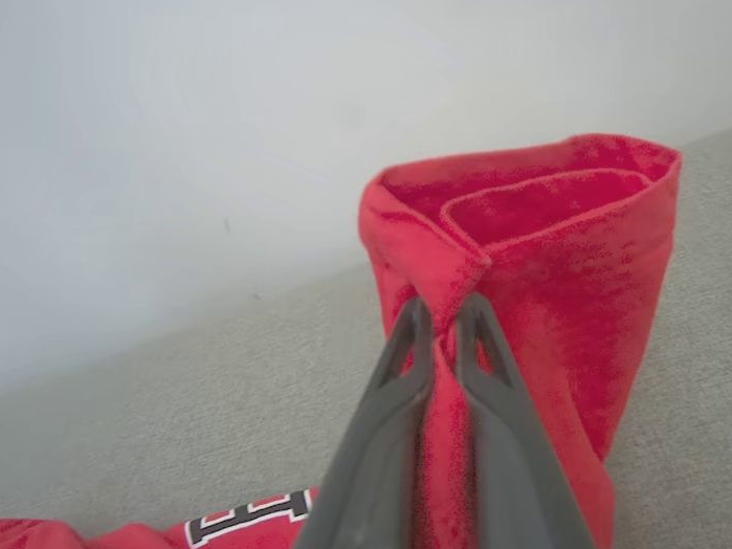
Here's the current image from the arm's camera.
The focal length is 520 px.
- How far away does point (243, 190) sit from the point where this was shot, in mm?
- ~519 millimetres.
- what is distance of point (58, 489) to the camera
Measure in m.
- ~0.280 metres.
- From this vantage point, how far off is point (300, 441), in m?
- ~0.256 metres.
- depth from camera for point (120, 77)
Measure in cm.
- ~44.5 centimetres.
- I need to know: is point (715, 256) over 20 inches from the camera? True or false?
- False.
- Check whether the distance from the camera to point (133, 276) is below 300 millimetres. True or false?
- False.
